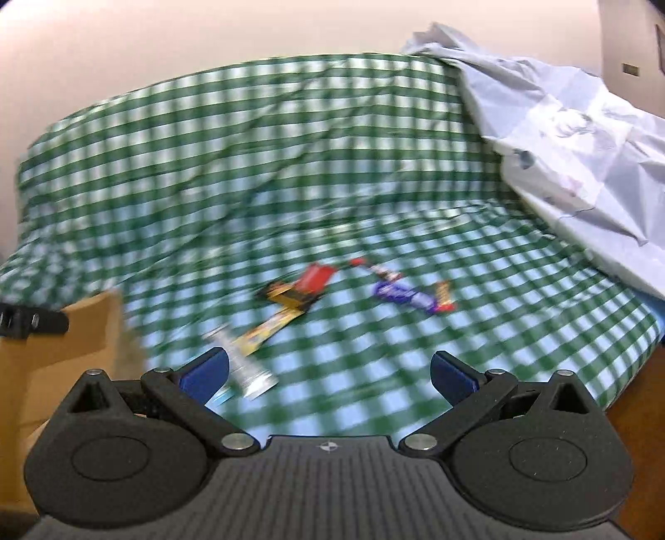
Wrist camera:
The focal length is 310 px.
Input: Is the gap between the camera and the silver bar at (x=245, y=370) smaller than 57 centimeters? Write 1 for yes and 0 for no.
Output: 1
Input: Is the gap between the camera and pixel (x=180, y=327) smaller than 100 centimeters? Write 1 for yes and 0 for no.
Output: 1
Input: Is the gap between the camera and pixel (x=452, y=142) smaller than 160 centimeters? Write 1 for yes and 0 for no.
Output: 1
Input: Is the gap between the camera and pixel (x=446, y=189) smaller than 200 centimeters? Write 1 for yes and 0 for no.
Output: 1
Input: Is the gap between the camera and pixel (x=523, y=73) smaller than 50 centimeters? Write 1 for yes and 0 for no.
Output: 0
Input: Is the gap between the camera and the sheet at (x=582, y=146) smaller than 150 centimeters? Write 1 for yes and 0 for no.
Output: 1
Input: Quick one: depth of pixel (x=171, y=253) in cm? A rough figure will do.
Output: Approximately 64 centimeters
